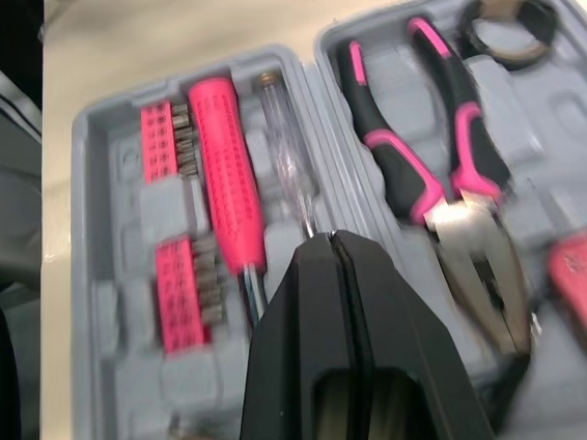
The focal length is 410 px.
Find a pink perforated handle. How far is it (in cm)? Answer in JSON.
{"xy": [235, 212], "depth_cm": 17.4}
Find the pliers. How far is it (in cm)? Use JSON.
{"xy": [473, 246], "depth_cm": 15.3}
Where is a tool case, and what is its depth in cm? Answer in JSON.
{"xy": [554, 112], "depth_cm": 17.5}
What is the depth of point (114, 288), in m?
0.17
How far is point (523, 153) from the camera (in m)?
0.17
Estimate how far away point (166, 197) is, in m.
0.18
